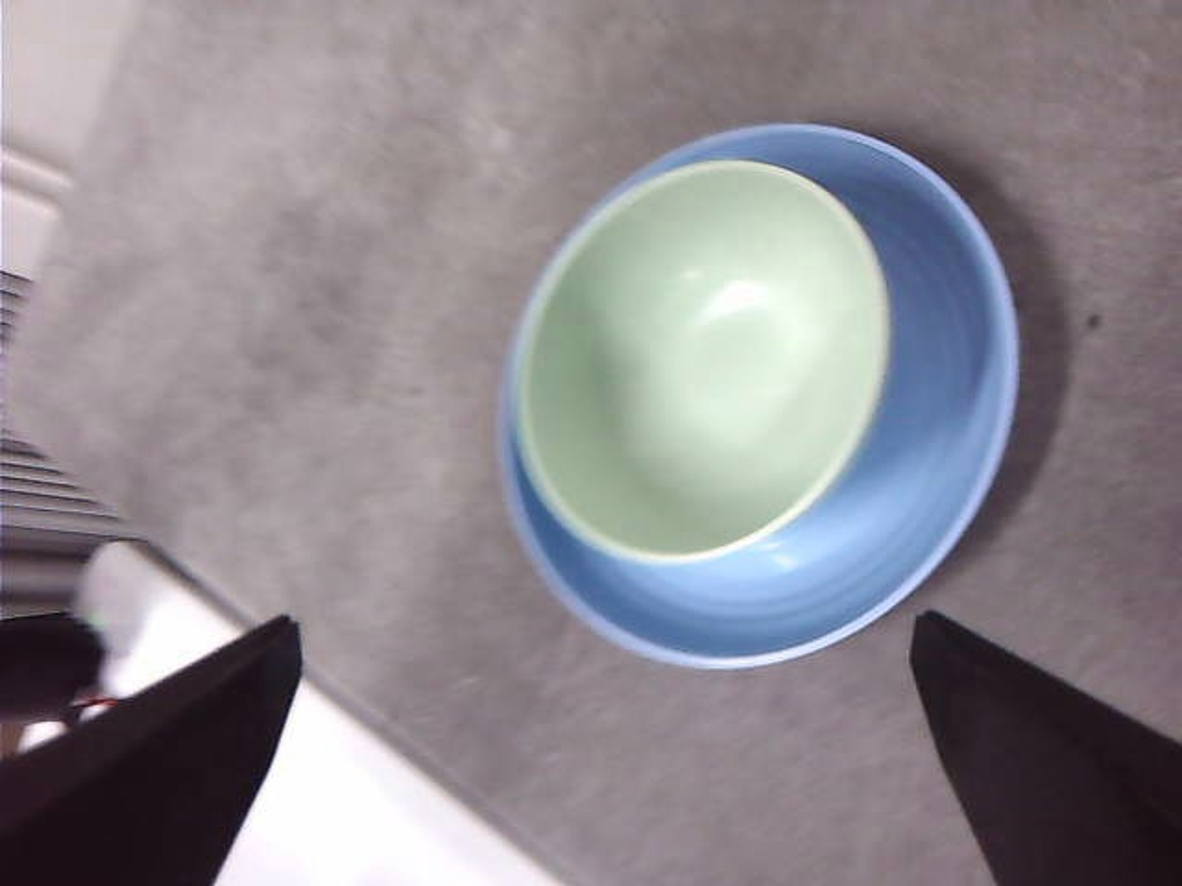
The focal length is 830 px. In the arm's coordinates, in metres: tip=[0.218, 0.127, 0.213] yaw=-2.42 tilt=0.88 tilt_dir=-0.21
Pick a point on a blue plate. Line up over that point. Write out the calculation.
Blue plate: at (782, 598)
Spot straight below the gripper: (946, 672)
Gap right in the picture ≈ -0.051 m
Gap up in the picture ≈ 0.026 m
Picture right, in the arm's axes = (cos(yaw), sin(yaw)) = (cos(-2.42), sin(-2.42)) = (-0.751, -0.661)
Picture up, in the arm's axes = (-sin(yaw), cos(yaw)) = (0.661, -0.751)
Move = gap right × picture right + gap up × picture up = -0.051 × (-0.751, -0.661) + 0.026 × (0.661, -0.751) = (0.055, 0.014) m
Target = tip + move = (0.218, 0.127) + (0.055, 0.014) = (0.273, 0.141) m
Length of the move = √(0.055² + 0.014²) = 0.057 m
Lined up already (within 0.02 m)? 0.057 ≥ 0.02, so no
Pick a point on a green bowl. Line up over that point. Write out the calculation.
Green bowl: at (704, 355)
Spot straight below the gripper: (946, 672)
Gap right in the picture ≈ -0.074 m
Gap up in the picture ≈ 0.122 m
Picture right, in the arm's axes = (cos(yaw), sin(yaw)) = (cos(-2.42), sin(-2.42)) = (-0.751, -0.661)
Picture up, in the arm's axes = (-sin(yaw), cos(yaw)) = (0.661, -0.751)
Move = gap right × picture right + gap up × picture up = -0.074 × (-0.751, -0.661) + 0.122 × (0.661, -0.751) = (0.136, -0.043) m
Target = tip + move = (0.218, 0.127) + (0.136, -0.043) = (0.354, 0.084) m
Length of the move = √(0.136² + (-0.043)²) = 0.143 m
Lined up already (within 0.02 m)? 0.143 ≥ 0.02, so no
